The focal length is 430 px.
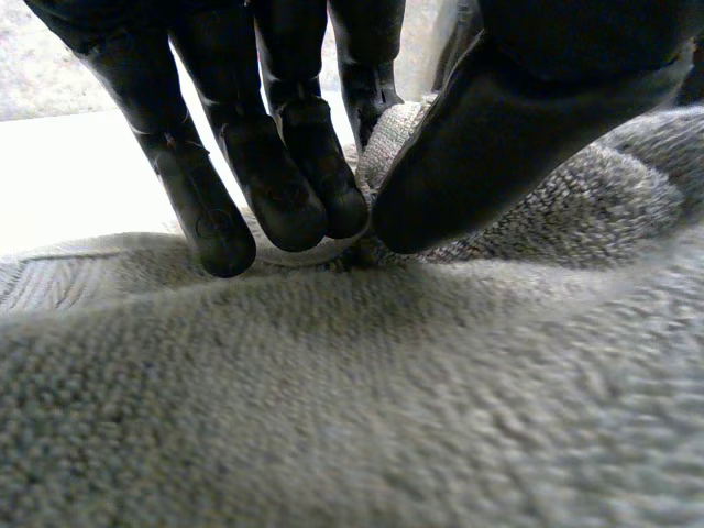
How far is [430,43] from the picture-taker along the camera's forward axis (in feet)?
3.74

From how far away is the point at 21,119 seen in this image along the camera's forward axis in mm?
492

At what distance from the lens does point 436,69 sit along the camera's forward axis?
3.955 feet

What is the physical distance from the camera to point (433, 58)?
1175 millimetres

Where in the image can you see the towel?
(330, 385)

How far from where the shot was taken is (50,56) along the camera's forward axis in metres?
0.50

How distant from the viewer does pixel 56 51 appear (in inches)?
19.69

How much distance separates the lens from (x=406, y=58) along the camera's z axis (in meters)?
1.07

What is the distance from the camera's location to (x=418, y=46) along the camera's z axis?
1.10 meters
